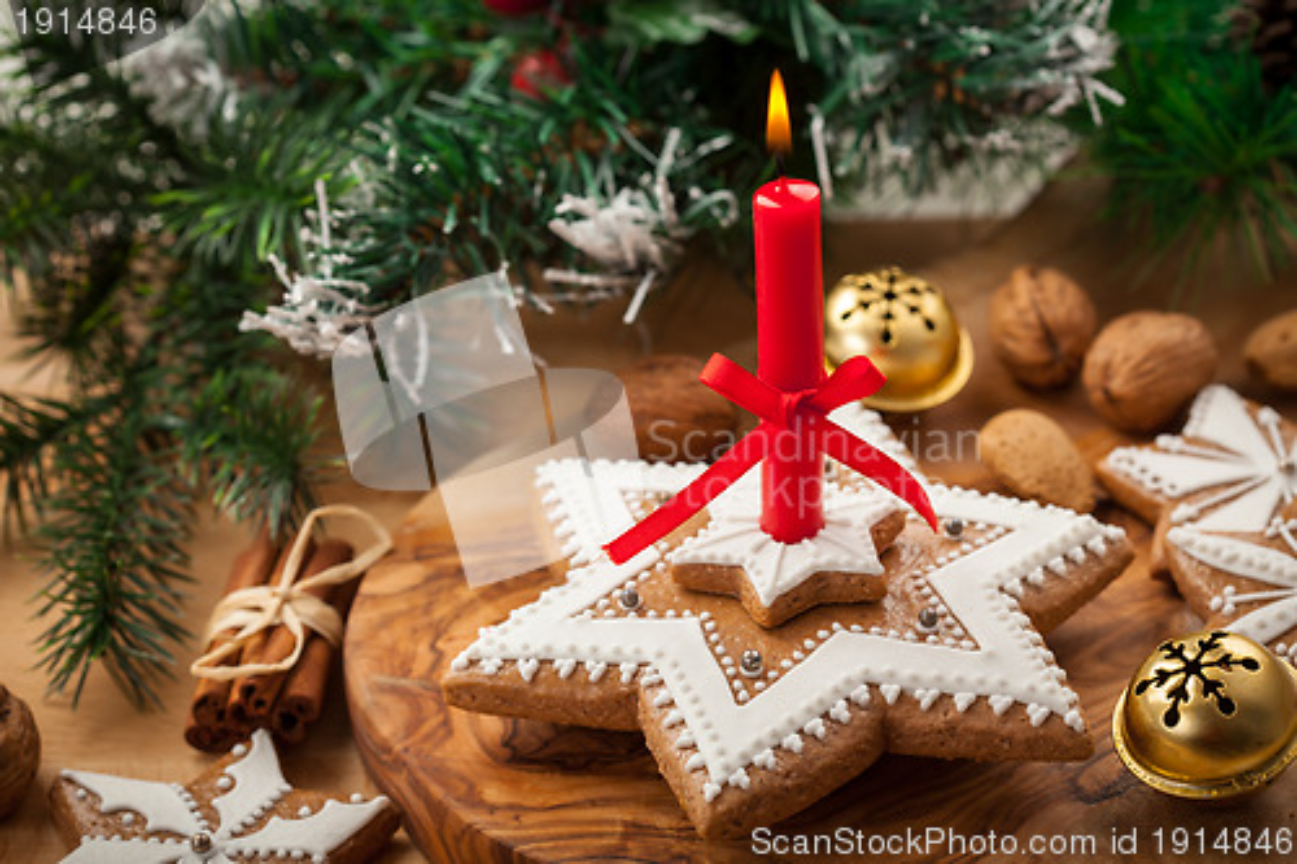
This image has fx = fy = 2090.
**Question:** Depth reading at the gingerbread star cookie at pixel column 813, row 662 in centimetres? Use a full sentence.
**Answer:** The range from the camera to the gingerbread star cookie at pixel column 813, row 662 is 54.6 centimetres.

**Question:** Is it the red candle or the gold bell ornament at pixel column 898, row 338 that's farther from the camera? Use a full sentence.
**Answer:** Between the red candle and the gold bell ornament at pixel column 898, row 338, the one lying at greater depth is the gold bell ornament.

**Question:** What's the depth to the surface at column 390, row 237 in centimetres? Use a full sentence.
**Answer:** Along the camera's viewing axis, the surface at column 390, row 237 is 64.6 centimetres out.

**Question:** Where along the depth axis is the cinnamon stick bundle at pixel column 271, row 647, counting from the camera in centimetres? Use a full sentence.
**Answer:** The scene depth at the cinnamon stick bundle at pixel column 271, row 647 is 61.3 centimetres.

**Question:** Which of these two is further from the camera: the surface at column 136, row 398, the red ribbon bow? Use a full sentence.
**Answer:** Between the red ribbon bow and the surface at column 136, row 398, the one that lies farther from the camera is the surface at column 136, row 398.

